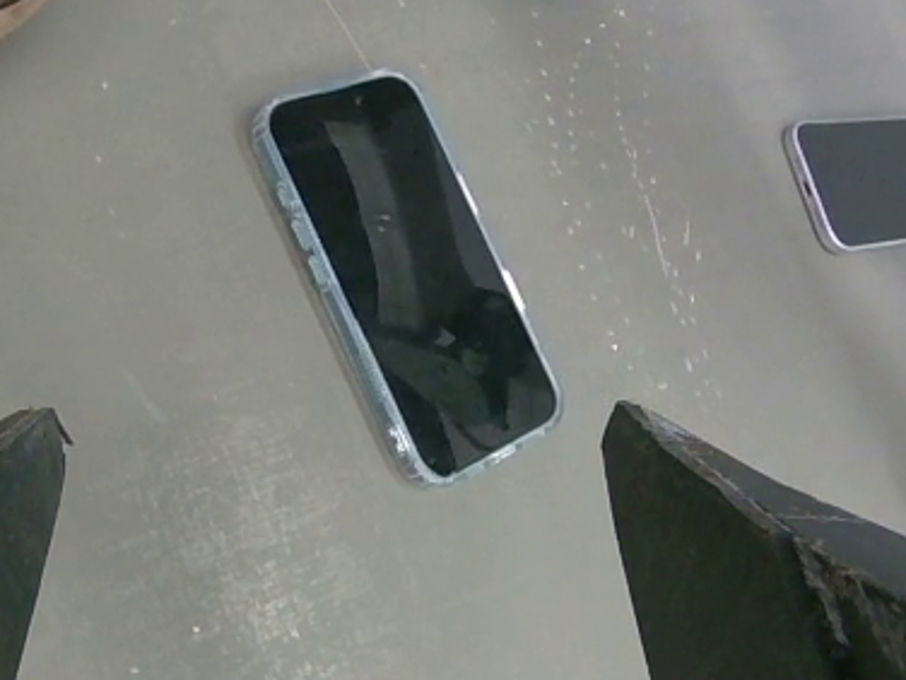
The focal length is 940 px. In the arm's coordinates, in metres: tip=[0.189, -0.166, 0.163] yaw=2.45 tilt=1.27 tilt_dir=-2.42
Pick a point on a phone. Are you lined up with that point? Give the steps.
Phone: pixel (420, 297)
Going straight down, the gripper lands at: (103, 540)
Error right in the image ~ 0.104 m
Error up in the image ~ 0.091 m
Image right, in the arm's axes = (cos(yaw), sin(yaw)) = (cos(2.45), sin(2.45)) = (-0.770, 0.638)
Image up, in the arm's axes = (-sin(yaw), cos(yaw)) = (-0.638, -0.770)
Move = error right * image right + error up * image up = 0.104 * (-0.770, 0.638) + 0.091 * (-0.638, -0.770) = (-0.138, -0.004) m
Target = tip + move = (0.189, -0.166) + (-0.138, -0.004) = (0.051, -0.170) m
Distance to move = sqrt((-0.138)**2 + (-0.004)**2) = 0.138 m
Lined up (within 0.02 m)? 0.138 >= 0.02, so no
